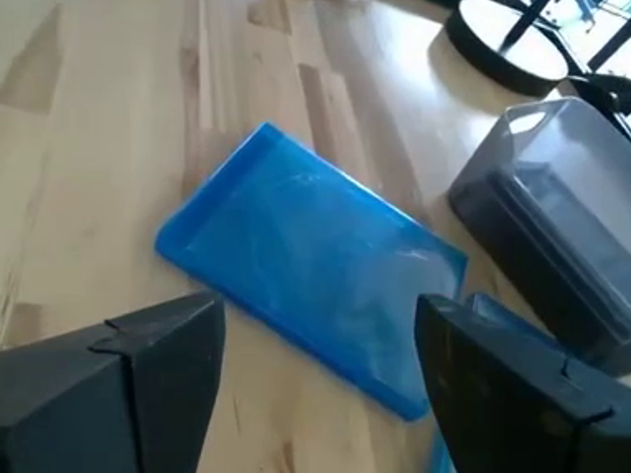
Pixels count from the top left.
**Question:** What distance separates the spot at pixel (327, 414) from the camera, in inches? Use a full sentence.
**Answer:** In this image, the depth of the spot at pixel (327, 414) is roughly 10.8 in.

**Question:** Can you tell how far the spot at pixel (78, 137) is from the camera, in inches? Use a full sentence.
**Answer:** The spot at pixel (78, 137) lies at roughly 12.1 in from the camera.

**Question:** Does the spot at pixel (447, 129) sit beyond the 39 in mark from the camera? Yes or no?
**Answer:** no

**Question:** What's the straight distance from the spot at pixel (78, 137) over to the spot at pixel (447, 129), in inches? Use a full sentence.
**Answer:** Measured in 3D, the distance from the spot at pixel (78, 137) to the spot at pixel (447, 129) is 12.8 in.

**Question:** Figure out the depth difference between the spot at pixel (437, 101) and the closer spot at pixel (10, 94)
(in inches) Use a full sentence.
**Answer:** The spot at pixel (437, 101) is farther from the camera than the spot at pixel (10, 94) by 8.5 in.

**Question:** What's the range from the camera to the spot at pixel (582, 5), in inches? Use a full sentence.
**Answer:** Along the camera's viewing axis, the spot at pixel (582, 5) is 135.8 in out.

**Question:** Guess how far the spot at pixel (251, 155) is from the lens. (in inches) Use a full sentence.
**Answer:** The distance between the camera and the spot at pixel (251, 155) comes out to 14.1 in.

